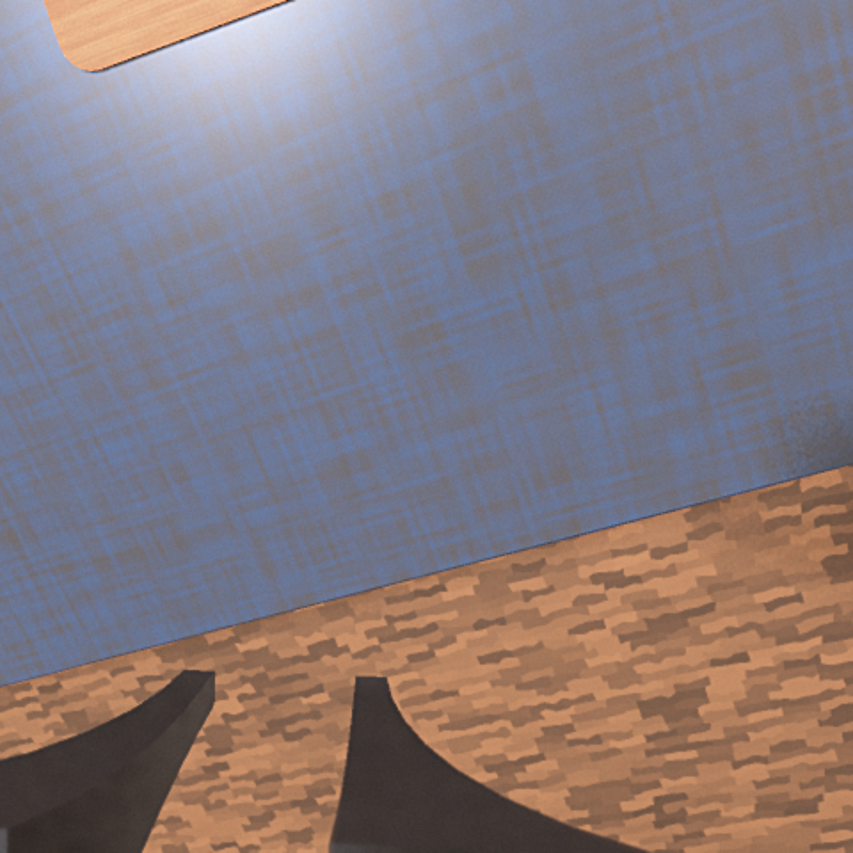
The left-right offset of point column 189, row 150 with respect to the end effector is 5.1 cm to the left.
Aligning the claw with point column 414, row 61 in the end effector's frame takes 3.1 cm to the right and 17.8 cm up.
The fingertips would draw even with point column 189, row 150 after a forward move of 13.2 cm.
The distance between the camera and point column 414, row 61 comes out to 27.0 cm.
